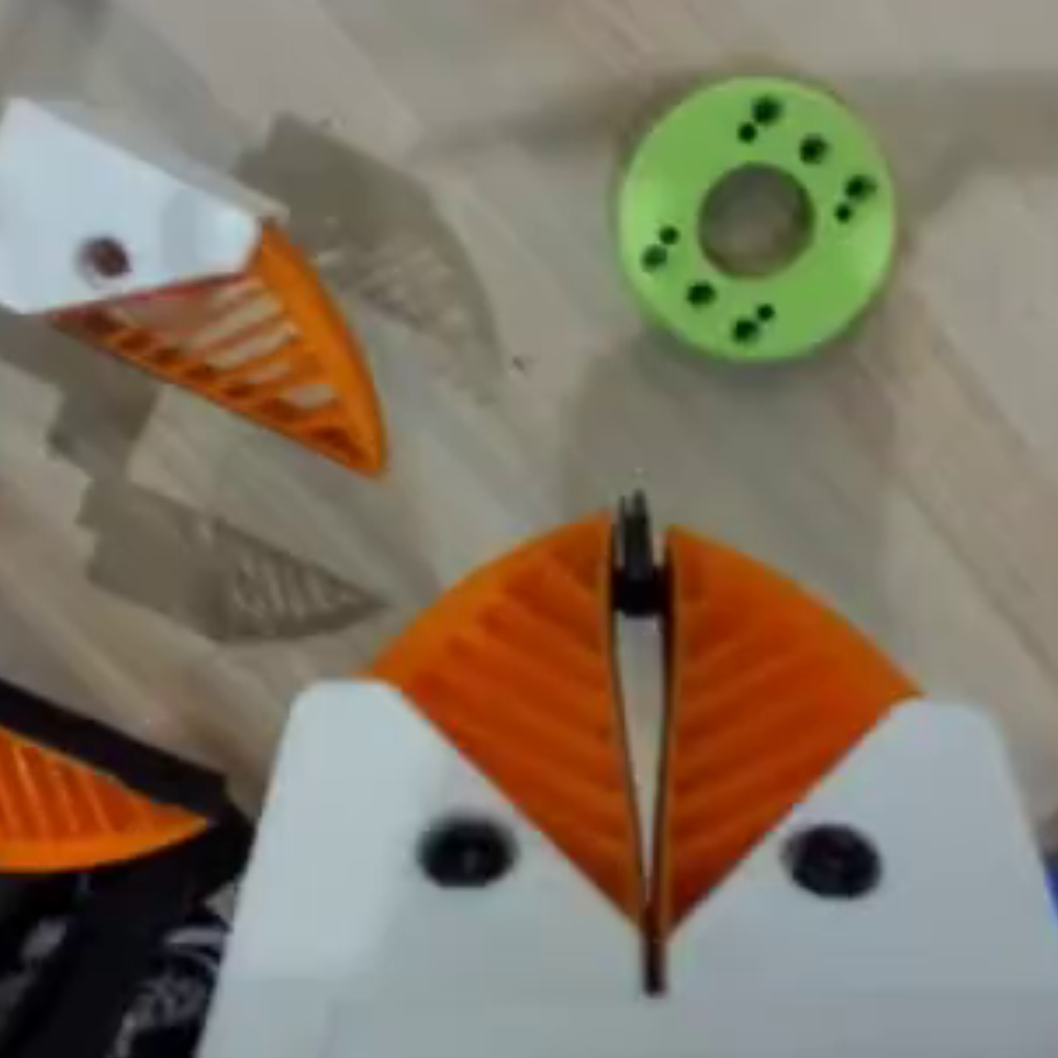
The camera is 0.437 m above the work surface.
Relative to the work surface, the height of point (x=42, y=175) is 0.177 m.
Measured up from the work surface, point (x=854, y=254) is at 0.019 m.
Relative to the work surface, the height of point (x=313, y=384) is 0.163 m.
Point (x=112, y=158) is 0.175 m above the work surface.
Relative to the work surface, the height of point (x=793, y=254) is 0.000 m.
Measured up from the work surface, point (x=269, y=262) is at 0.170 m.
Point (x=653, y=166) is 0.020 m above the work surface.
